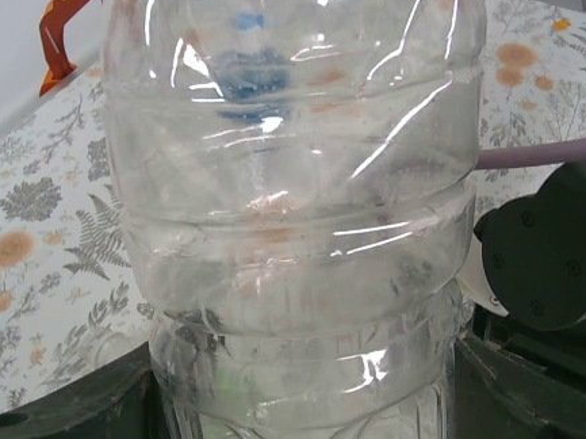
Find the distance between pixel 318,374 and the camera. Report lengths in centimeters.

Roughly 9.9 cm.

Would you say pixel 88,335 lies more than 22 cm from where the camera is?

yes

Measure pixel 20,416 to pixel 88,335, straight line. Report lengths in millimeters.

It's about 401 mm.

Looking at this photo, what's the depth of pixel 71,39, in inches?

Depth: 27.3 in.

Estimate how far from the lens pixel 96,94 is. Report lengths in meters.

It's about 0.642 m away.

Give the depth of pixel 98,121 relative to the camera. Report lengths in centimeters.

Somewhere near 61.3 cm.

